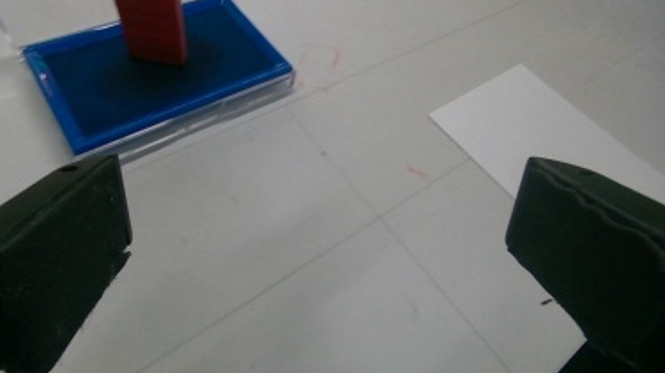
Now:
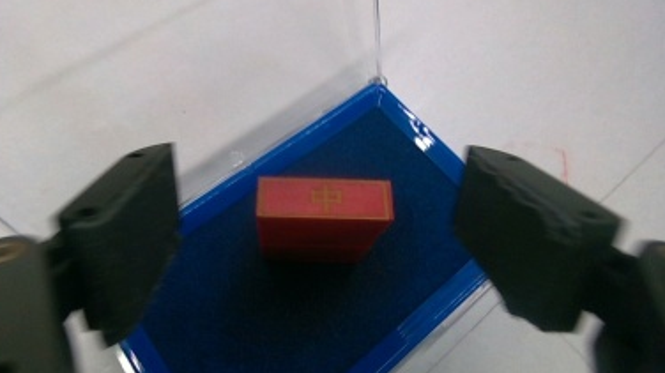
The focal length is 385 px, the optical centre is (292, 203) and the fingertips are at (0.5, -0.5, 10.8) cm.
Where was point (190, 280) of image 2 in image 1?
[85, 61]
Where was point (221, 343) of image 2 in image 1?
[96, 88]
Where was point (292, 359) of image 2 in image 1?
[134, 99]
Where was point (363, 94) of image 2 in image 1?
out of view
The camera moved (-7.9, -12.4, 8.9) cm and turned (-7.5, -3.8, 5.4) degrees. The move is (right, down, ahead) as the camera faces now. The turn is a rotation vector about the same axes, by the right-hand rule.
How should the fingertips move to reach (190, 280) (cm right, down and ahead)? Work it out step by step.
Same point in image 1: (85, 61)
Lens distortion: small
With the camera's turn undone = (85, 61) rotated by (7.5, 3.8, -5.4) degrees = (92, 27)
Shift in y = 27 - 280 = -253 px
Pixels from centre = 27 - 203 = -176 px
Depth = (focal length * move down - pixels from centre * move ahead) / shift = (385 * (-12.4) - (-176) * 8.9) / (-253) = (-4774 - (-1566.4)) / (-253) = -3207.6 / (-253) = 12.7 cm
Right of the camera = (x - centre x) * depth / focal length = (190 - 292) * 12.7 / 385 = -3.4 cm
Down from the camera = (y - centre y) * depth / focal length = (280 - 203) * 12.7 / 385 = 2.5 cm
From the fingertips = (right, down, depth) - fingertips = (-3.4, 2.5, 12.7) - (0.5, -0.5, 10.8) = (-3.9, 3.0, 1.9) cm
Between the fingers? no
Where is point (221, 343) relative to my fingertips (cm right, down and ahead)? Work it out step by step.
Same point in image 1: (96, 88)
Lens distortion: small
With the camera's turn undone = (96, 88) rotated by (7.5, 3.8, -5.4) degrees = (107, 54)
Shift in y = 54 - 343 = -289 px
Pixels from centre = 54 - 203 = -149 px
Depth = (focal length * move down - pixels from centre * move ahead) / shift = (385 * (-12.4) - (-149) * 8.9) / (-289) = (-4774 - (-1326.1)) / (-289) = -3447.9 / (-289) = 11.9 cm
Right of the camera = (x - centre x) * depth / focal length = (221 - 292) * 11.9 / 385 = -2.2 cm
Down from the camera = (y - centre y) * depth / focal length = (343 - 203) * 11.9 / 385 = 4.3 cm
From the fingertips = (right, down, depth) - fingertips = (-2.2, 4.3, 11.9) - (0.5, -0.5, 10.8) = (-2.7, 4.8, 1.1) cm
Between the fingers? no
